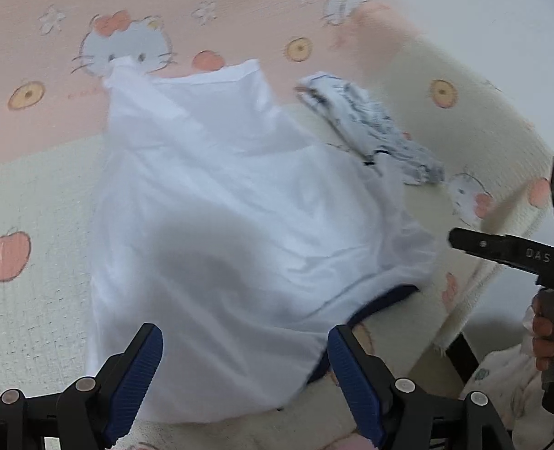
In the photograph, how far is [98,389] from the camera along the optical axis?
0.190ft

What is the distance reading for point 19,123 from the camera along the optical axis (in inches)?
9.94

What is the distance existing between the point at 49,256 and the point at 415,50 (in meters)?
0.668

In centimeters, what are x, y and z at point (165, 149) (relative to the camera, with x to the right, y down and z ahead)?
(-12.0, -8.5, 28.7)

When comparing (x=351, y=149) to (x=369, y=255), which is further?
(x=351, y=149)

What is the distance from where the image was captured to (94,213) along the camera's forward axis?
217 mm

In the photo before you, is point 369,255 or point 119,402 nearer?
point 119,402

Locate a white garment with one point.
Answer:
[239, 232]

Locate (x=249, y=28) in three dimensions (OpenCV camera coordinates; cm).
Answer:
(-4.4, -41.0, 47.8)

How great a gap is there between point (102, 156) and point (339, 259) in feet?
0.893

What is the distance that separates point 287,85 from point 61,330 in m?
0.546

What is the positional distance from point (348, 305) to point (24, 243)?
0.297 m

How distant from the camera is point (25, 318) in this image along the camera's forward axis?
0.146 meters

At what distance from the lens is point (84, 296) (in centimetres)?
17.5

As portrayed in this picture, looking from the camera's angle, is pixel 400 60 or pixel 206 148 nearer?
pixel 206 148

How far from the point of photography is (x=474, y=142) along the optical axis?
41.9 centimetres

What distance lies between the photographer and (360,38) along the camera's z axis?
0.512 meters

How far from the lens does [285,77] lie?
1.747 ft
